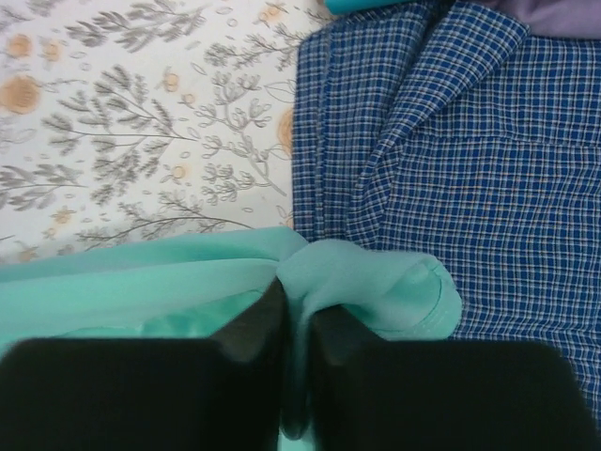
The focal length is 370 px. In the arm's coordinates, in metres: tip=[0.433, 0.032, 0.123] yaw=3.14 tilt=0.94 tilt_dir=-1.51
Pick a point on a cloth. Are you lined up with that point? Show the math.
Cloth: pixel (447, 124)
Where the gripper would land, going straight down: (297, 277)
Error right in the image ≈ 0.087 m
Error up in the image ≈ 0.091 m
Image right, in the arm's axes = (cos(yaw), sin(yaw)) = (cos(3.14), sin(3.14)) = (-1.000, 0.002)
Image up, in the arm's axes = (-sin(yaw), cos(yaw)) = (-0.002, -1.000)
Move = error right · image right + error up · image up = 0.087 · (-1.000, 0.002) + 0.091 · (-0.002, -1.000) = (-0.087, -0.091) m
New position = tip + move = (0.433, 0.032) + (-0.087, -0.091) = (0.346, -0.059) m
Distance to move = √((-0.087)² + (-0.091)²) = 0.126 m
Lined up (within 0.02 m)? 0.126 ≥ 0.02, so no
